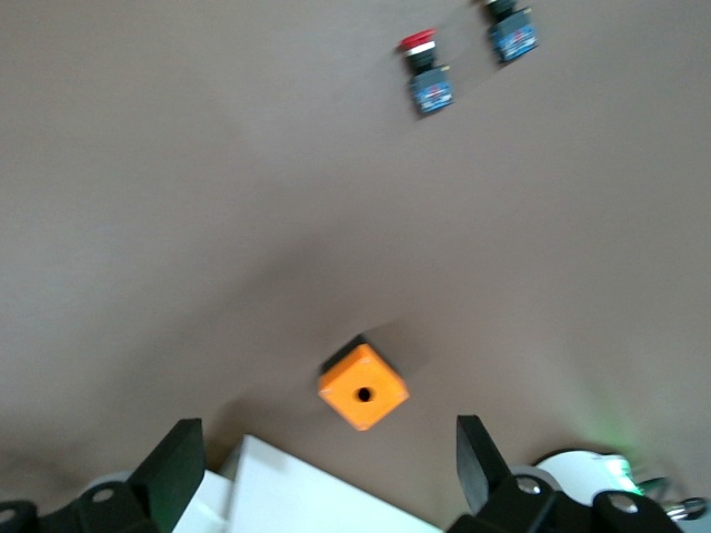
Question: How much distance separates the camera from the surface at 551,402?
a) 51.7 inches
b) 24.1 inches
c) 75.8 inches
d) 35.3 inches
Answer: b

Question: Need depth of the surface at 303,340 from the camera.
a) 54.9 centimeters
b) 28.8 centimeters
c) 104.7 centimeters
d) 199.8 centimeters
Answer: a

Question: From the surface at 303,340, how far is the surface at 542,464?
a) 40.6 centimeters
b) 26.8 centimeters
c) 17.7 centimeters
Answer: a

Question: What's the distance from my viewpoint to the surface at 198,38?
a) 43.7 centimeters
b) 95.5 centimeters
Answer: a

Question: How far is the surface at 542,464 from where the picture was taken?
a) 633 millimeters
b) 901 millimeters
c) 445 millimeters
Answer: a

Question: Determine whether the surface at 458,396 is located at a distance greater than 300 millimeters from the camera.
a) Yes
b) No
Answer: a

